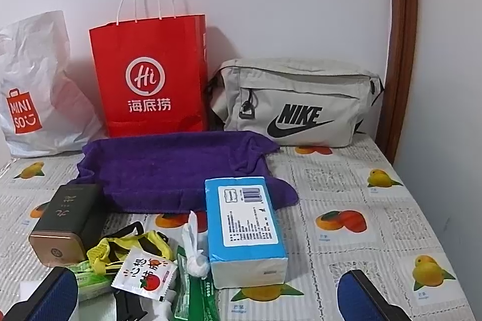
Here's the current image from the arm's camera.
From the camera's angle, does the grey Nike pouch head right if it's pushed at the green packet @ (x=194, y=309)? no
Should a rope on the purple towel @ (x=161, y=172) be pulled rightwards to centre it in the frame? yes
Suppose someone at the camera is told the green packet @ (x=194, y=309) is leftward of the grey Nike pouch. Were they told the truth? yes
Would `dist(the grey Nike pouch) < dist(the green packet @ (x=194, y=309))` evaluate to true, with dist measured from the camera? no
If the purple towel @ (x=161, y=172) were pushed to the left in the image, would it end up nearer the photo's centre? no
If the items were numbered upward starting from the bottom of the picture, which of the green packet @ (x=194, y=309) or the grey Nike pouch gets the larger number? the grey Nike pouch
